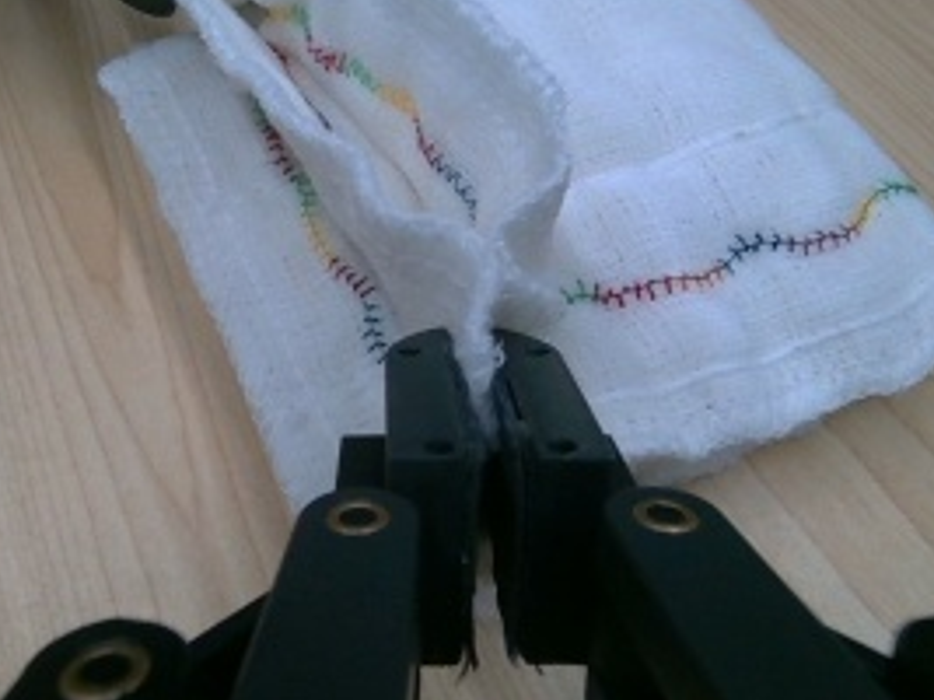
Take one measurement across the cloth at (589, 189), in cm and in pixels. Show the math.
True span: about 14.1 cm
Opposite edges: (167, 214), (900, 172)
Span in pixels = sqrt((900 - 167)^2 + (214 - 172)^2) = 734 px
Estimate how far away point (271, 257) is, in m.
0.13
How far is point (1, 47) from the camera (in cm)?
18.3
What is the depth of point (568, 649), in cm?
7.7
